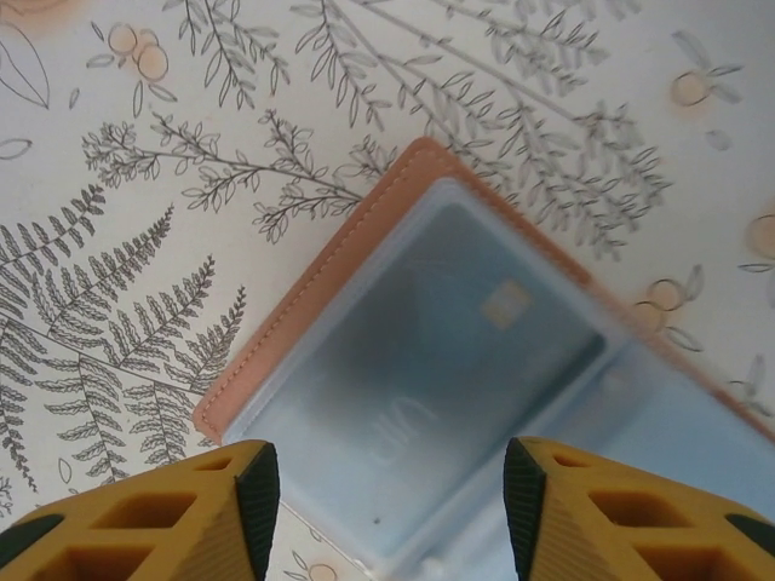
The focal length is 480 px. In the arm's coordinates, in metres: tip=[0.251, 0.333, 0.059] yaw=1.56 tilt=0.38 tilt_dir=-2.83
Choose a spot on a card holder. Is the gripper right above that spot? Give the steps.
Card holder: at (440, 333)
Spot straight below the gripper: (407, 404)
Gap right in the image ≈ 0.009 m
Gap up in the image ≈ 0.020 m
Image right, in the arm's axes = (cos(yaw), sin(yaw)) = (cos(1.56), sin(1.56)) = (0.011, 1.000)
Image up, in the arm's axes = (-sin(yaw), cos(yaw)) = (-1.000, 0.011)
Move = gap right · image right + gap up · image up = 0.009 · (0.011, 1.000) + 0.020 · (-1.000, 0.011) = (-0.020, 0.009) m
New position = tip + move = (0.251, 0.333) + (-0.020, 0.009) = (0.231, 0.342) m
Distance to move = √((-0.020)² + 0.009²) = 0.022 m
Lined up (within 0.02 m)? 0.022 ≥ 0.02, so no
